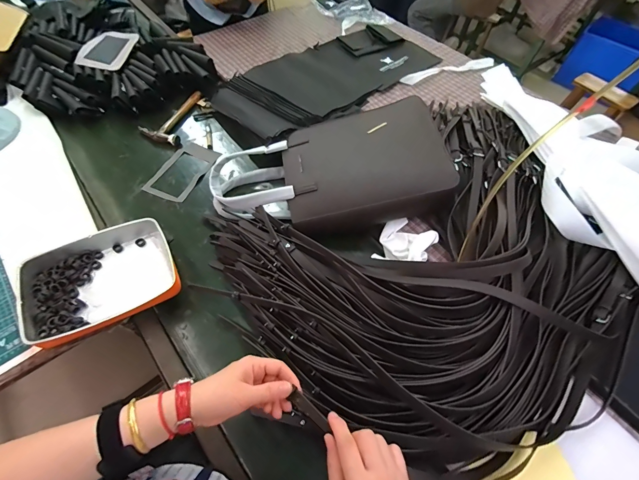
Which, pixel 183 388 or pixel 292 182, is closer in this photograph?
pixel 183 388

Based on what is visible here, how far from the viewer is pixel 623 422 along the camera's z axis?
54.6cm

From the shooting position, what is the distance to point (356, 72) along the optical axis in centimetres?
107.4

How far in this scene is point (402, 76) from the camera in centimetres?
104.9

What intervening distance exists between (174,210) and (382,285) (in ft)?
1.77

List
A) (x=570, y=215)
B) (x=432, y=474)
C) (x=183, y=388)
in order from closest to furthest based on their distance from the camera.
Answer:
(x=183, y=388) → (x=432, y=474) → (x=570, y=215)

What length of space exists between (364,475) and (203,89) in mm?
1089

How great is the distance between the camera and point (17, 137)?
837mm

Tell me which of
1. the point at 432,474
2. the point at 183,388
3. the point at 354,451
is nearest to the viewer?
the point at 354,451

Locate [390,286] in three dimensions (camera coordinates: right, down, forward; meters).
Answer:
(0.140, 0.090, 0.607)

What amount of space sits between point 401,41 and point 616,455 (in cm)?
128.9

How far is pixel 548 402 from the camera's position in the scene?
49.2 cm

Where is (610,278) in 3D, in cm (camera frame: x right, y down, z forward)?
(59.7, 7.9, 63.7)

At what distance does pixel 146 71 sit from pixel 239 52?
0.32m

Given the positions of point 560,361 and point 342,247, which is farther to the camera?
point 342,247

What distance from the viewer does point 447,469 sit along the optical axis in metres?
0.47

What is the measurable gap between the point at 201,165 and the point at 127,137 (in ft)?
0.80

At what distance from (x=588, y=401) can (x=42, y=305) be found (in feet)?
3.30

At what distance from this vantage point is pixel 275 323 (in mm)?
587

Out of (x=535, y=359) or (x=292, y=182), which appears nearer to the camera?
(x=535, y=359)

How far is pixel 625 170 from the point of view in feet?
2.53

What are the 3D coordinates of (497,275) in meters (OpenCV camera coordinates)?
(0.317, 0.064, 0.552)

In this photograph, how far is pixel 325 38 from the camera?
1.18m
